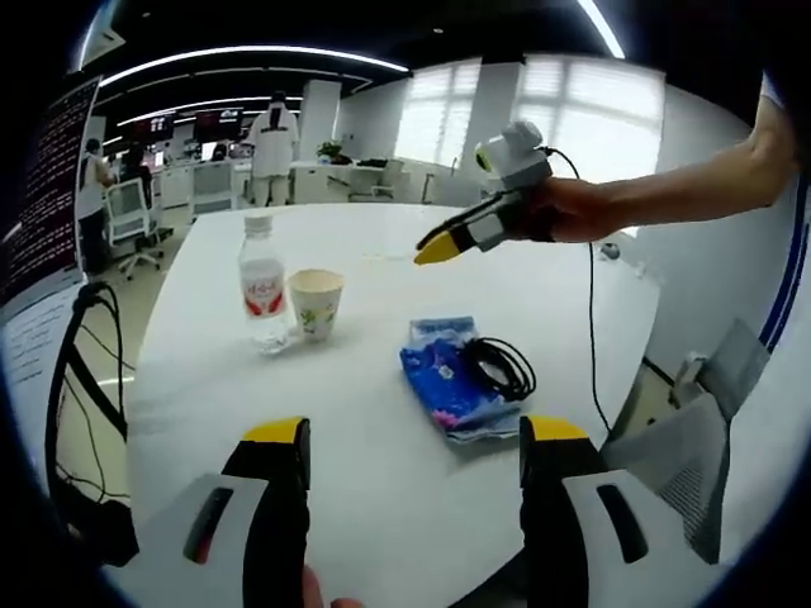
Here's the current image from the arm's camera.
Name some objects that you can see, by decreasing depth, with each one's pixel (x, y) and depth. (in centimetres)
green potted plant: [328, 150]; 321.1 cm
white office chair: [212, 183]; 170.1 cm
black coiled cable: [494, 364]; 36.5 cm
paper cup: [314, 294]; 30.6 cm
blue tissue pack: [466, 411]; 27.2 cm
clear plastic water bottle: [262, 279]; 25.5 cm

